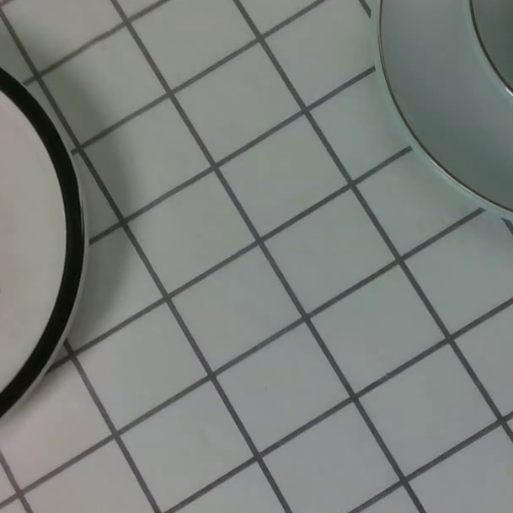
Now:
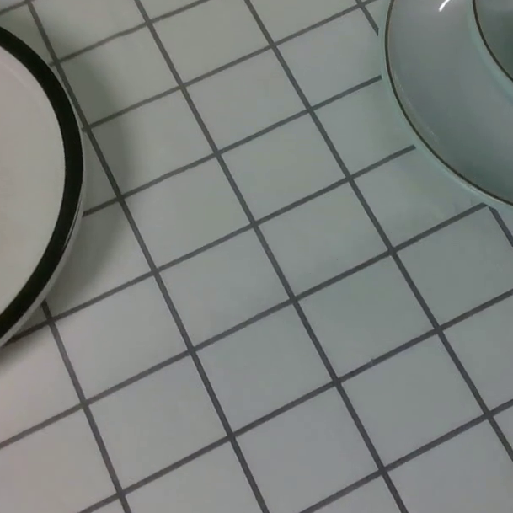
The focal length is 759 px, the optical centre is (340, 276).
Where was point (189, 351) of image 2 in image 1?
[210, 376]
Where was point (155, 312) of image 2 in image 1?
[171, 339]
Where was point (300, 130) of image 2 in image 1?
[297, 134]
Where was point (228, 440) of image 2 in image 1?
[255, 461]
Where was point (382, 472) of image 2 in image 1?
[403, 483]
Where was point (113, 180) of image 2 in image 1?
[113, 203]
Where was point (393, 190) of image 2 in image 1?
[398, 195]
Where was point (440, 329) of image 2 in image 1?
[452, 338]
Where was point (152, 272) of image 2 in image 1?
[164, 298]
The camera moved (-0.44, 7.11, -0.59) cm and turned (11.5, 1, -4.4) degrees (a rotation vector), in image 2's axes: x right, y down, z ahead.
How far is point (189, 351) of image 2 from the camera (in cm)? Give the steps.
Same point in image 1: (210, 376)
Lens distortion: small
Corrected for the turn = (210, 376) rotated by (-11.5, -1, 4.4) degrees = (176, 526)
Shift in y = 526 − 351 = 175 px
Pixels from centre = 526 − 276 = 250 px
Depth = (focal length × move down − pixels from centre × move ahead) ÷ shift = (759 × 7.11 − 250 × (-0.59)) ÷ 175 = (5396.49 − (-147.5)) ÷ 175 = 5543.99 ÷ 175 = 31.7 cm
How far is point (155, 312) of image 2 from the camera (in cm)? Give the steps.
Same point in image 1: (171, 339)
Lens distortion: small
Corrected for the turn = (171, 339) rotated by (-11.5, -1, 4.4) degrees = (140, 483)
Shift in y = 483 − 312 = 171 px
Pixels from centre = 483 − 276 = 207 px
Depth = (focal length × move down − pixels from centre × move ahead) ÷ shift = (759 × 7.11 − 207 × (-0.59)) ÷ 171 = (5396.49 − (-122.13)) ÷ 171 = 5518.62 ÷ 171 = 32.3 cm
